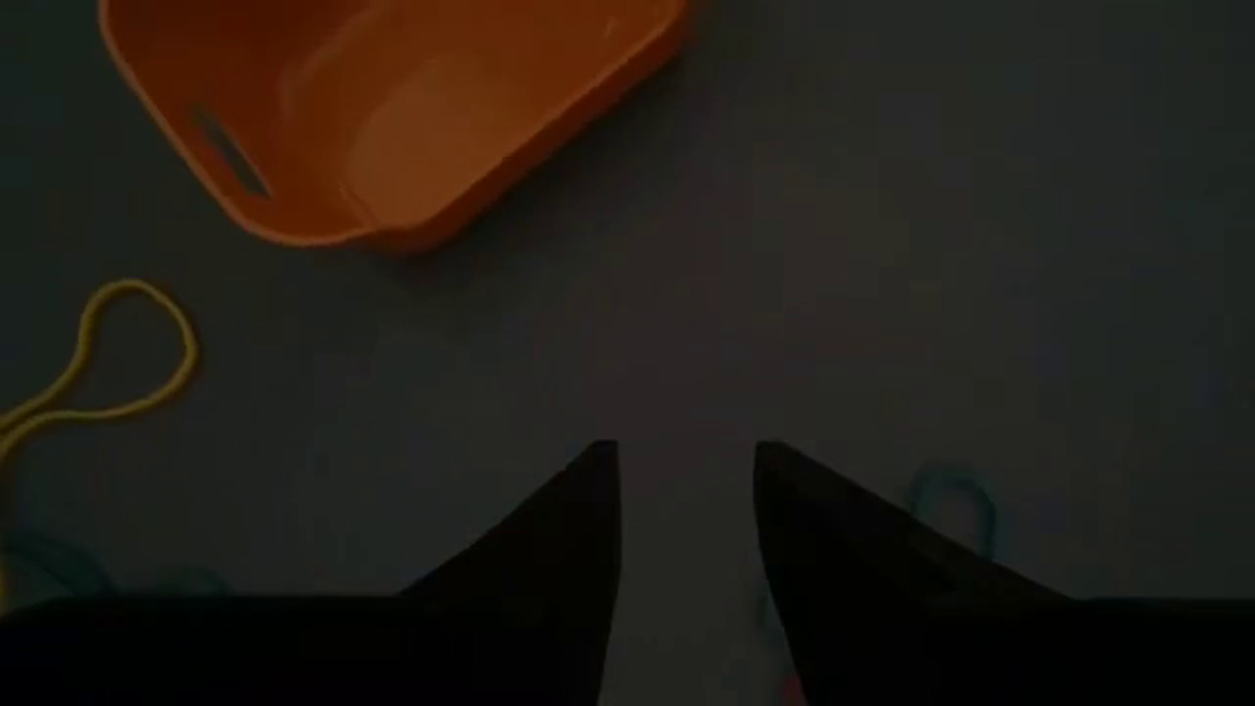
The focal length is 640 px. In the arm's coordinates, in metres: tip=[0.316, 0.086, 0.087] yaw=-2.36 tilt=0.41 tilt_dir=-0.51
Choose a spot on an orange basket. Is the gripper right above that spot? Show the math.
Orange basket: pixel (355, 114)
Spot straight below the gripper: (702, 425)
Offset right in the image ≈ -0.119 m
Offset up in the image ≈ 0.106 m
Image right, in the arm's axes = (cos(yaw), sin(yaw)) = (cos(-2.36), sin(-2.36)) = (-0.710, -0.704)
Image up, in the arm's axes = (-sin(yaw), cos(yaw)) = (0.704, -0.710)
Move = offset right × image right + offset up × image up = -0.119 × (-0.710, -0.704) + 0.106 × (0.704, -0.710) = (0.159, 0.009) m
Goal = tip + move = (0.316, 0.086) + (0.159, 0.009) = (0.475, 0.095) m
Distance to move = √(0.159² + 0.009²) = 0.159 m
Lined up (within 0.02 m)? 0.159 ≥ 0.02, so no
